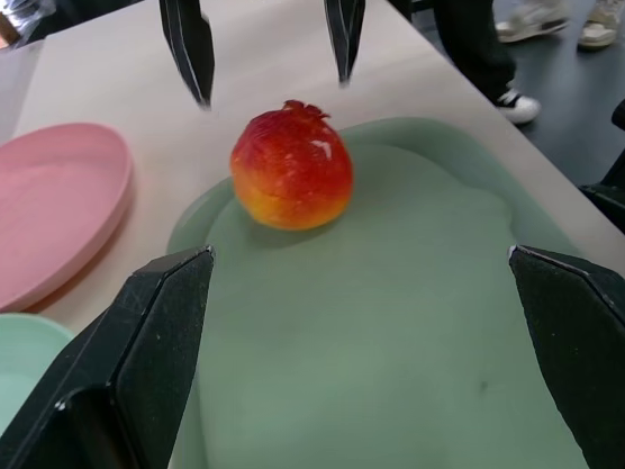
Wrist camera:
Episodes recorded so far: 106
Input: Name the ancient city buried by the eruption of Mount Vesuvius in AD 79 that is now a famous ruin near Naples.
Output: Pompeii
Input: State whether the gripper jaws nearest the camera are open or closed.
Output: Open
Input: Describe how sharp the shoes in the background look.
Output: Slightly blurry
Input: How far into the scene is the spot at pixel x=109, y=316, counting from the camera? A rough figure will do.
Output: roughly 7 cm
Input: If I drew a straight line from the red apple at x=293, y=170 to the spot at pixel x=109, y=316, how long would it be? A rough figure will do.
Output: roughly 16 cm
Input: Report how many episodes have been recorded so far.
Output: So far, 106 episodes have been recorded.
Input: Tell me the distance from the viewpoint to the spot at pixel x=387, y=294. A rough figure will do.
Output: roughly 22 cm
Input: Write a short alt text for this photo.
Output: Red and yellow fruit on a green tray, seen between black gripper jaws
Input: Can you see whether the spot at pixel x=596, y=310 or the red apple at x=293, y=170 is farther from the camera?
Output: the red apple at x=293, y=170
